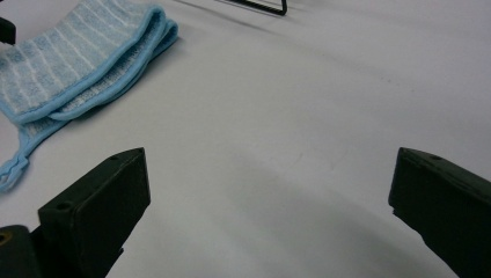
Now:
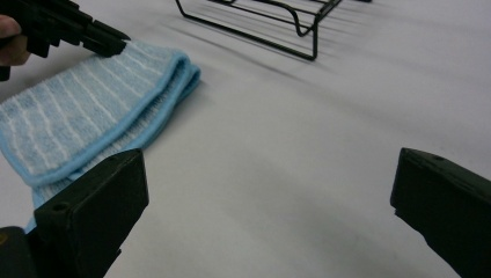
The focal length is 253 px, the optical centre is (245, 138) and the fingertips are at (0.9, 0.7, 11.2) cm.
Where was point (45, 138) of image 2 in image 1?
[30, 83]
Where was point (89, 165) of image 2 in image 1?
[68, 105]
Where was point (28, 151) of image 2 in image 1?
[14, 94]
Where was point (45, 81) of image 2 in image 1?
[33, 38]
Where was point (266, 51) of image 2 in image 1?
[238, 8]
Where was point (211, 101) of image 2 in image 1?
[188, 54]
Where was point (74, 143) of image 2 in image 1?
[55, 86]
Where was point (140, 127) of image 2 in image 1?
[117, 75]
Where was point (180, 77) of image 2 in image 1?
[156, 29]
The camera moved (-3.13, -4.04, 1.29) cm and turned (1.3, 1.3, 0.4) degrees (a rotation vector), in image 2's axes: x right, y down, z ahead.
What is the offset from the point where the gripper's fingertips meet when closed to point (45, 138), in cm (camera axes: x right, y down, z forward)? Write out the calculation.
Same point in image 1: (30, 83)
Lens distortion: small
Without the rotation = (30, 83) rotated by (-1.3, -1.3, -0.4) degrees = (21, 89)
Shift in y = 89 - 138 = -49 px
Pixels from centre = 89 - 138 = -49 px
Depth = (focal length · move down - pixels from centre · move ahead) / shift = (253 · (-4.04) - (-49) · 1.29) / (-49) = (-1022.12 - (-63.21)) / (-49) = -958.91 / (-49) = 19.6 cm
Right of the camera ≈ -15.7 cm
Down from the camera ≈ 0.0 cm
Offset = (right, down, depth) - fingertips = (-15.7, 0.0, 19.6) - (0.9, 0.7, 11.2) = (-16.6, -0.7, 8.4) cm
If I closed now, would that point be between the fingertips? no
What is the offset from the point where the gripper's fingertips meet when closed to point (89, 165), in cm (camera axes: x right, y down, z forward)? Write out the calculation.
Same point in image 1: (68, 105)
Lens distortion: small
Without the rotation = (68, 105) rotated by (-1.3, -1.3, -0.4) degrees = (60, 112)
Shift in y = 112 - 165 = -53 px
Pixels from centre = 112 - 138 = -26 px
Depth = (focal length · move down - pixels from centre · move ahead) / shift = (253 · (-4.04) - (-26) · 1.29) / (-53) = (-1022.12 - (-33.54)) / (-53) = -988.58 / (-53) = 18.7 cm
Right of the camera = (x - centre x) · depth / focal length = (89 - 245) · 18.7 / 253 = -11.5 cm
Down from the camera = (y - centre y) · depth / focal length = (165 - 138) · 18.7 / 253 = 2.0 cm
Offset = (right, down, depth) - fingertips = (-11.5, 2.0, 18.7) - (0.9, 0.7, 11.2) = (-12.4, 1.3, 7.5) cm
If I closed now, would that point be between the fingertips? no
